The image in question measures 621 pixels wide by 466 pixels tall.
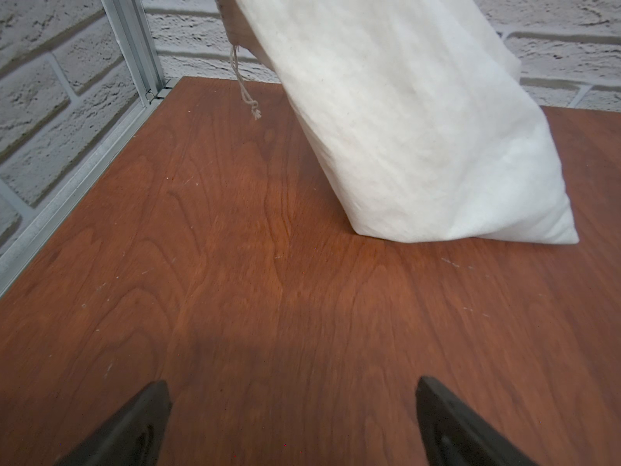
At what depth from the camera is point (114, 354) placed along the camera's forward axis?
147 mm

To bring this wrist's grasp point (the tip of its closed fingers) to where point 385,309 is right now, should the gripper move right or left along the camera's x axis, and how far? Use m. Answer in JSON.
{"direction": "right", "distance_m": 0.056}

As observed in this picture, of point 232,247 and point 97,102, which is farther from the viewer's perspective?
point 97,102

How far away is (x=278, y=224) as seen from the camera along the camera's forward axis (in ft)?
0.711

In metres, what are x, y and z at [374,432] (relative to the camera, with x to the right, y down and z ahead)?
(0.033, 0.098, 0.136)

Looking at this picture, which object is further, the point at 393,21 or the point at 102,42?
the point at 102,42

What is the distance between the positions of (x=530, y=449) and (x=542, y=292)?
0.101 meters

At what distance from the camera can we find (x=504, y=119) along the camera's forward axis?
0.549 ft

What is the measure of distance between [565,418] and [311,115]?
210mm

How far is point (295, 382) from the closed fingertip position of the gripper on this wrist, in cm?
6.0

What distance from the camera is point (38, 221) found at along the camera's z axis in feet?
0.796

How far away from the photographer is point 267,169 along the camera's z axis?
259mm

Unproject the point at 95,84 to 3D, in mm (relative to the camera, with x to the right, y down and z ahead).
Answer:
(-260, -168, 303)

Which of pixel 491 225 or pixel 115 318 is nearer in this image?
pixel 115 318

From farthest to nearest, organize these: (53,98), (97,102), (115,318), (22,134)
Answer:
(97,102) > (53,98) > (22,134) > (115,318)

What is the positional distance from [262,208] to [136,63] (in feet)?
1.032

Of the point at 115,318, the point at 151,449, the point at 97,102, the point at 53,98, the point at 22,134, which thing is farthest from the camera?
the point at 97,102

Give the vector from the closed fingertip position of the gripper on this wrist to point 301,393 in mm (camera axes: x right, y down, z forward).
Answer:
(1, 31, 51)

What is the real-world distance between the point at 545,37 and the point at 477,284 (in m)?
0.344

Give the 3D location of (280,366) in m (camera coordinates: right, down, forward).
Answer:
(-0.019, 0.074, 0.152)

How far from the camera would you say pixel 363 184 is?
0.175m

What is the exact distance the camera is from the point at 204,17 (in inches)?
14.02

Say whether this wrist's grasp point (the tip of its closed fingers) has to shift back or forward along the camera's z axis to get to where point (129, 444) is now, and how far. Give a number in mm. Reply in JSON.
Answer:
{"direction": "back", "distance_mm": 28}

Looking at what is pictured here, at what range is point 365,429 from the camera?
0.137m

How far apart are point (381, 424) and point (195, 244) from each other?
0.166m

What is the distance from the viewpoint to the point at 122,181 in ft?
0.773

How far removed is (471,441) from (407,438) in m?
0.085
